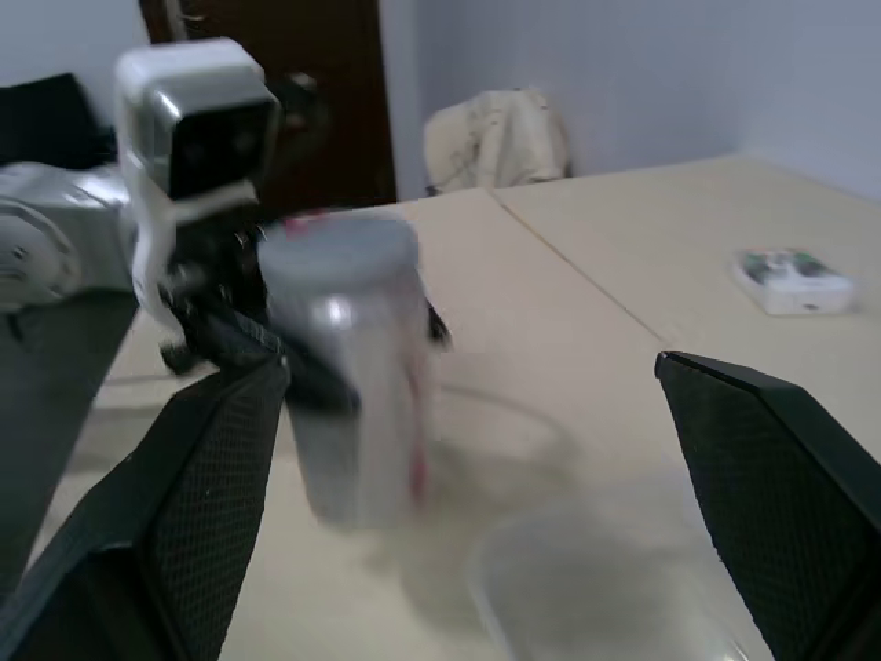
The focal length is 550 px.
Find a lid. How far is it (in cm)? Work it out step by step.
Pixel: (340, 251)
Opposite edges: (261, 262), (416, 241)
Apparent span = sqrt((416 - 261)^2 + (262 - 241)^2) = 156 px
Actual span ≈ 4.8 cm
Distance = focal length * actual span / apparent span = 550 * 4.8 / 156 = 16.9 cm
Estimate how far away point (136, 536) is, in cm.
5.4
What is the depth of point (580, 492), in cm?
28.0
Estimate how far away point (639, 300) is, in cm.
44.2
